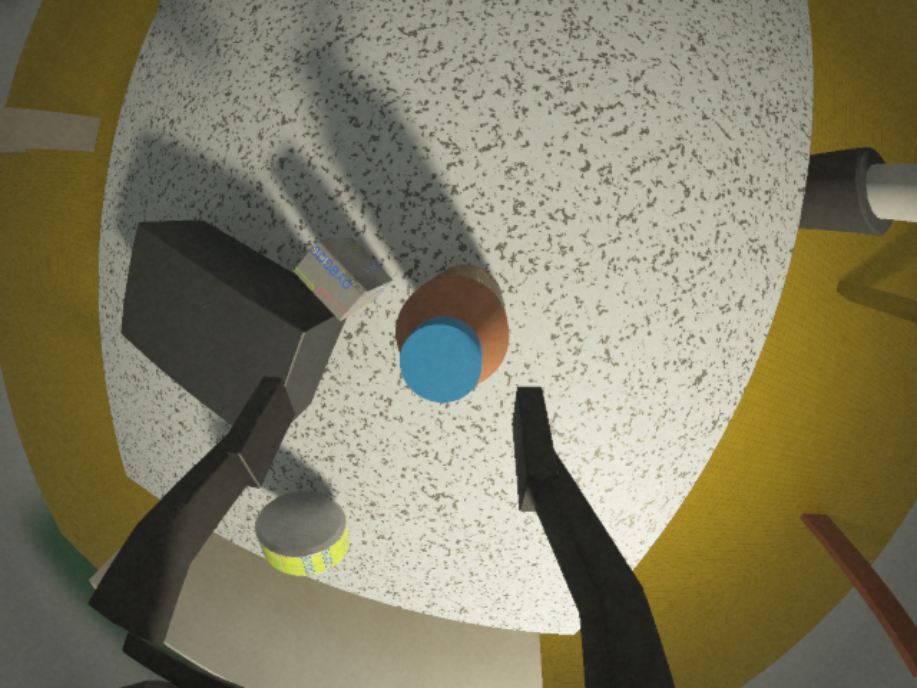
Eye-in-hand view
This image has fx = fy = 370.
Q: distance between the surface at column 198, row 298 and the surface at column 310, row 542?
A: Approximately 20.5 centimeters.
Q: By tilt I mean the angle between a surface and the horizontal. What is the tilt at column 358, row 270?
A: Approximately 90 degrees.
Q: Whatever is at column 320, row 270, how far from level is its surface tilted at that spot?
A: Approximately 0 degrees.
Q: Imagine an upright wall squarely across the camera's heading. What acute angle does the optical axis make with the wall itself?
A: Approximately 17 degrees.
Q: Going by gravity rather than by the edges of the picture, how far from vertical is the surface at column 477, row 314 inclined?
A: Approximately 28 degrees.
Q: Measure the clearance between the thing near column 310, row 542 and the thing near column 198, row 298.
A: Approximately 9.7 centimeters.
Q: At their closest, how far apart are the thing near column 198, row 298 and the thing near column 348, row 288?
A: Approximately 1.2 centimeters.
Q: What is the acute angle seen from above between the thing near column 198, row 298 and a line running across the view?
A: Approximately 29 degrees.
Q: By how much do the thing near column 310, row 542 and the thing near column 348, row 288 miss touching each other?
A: Approximately 18.6 centimeters.
